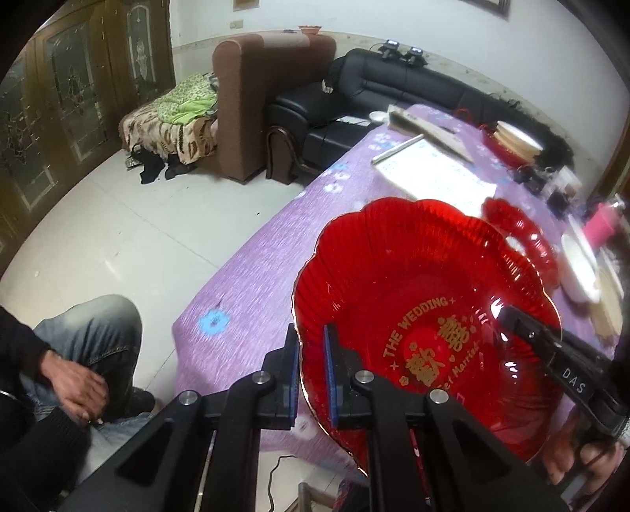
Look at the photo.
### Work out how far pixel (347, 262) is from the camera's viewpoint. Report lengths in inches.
about 5.8 in

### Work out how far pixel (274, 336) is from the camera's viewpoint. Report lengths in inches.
about 6.2 in

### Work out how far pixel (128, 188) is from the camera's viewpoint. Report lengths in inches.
about 55.2 in

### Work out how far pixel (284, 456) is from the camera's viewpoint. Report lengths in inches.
about 4.6 in

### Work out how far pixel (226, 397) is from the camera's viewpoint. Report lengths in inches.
about 2.7 in

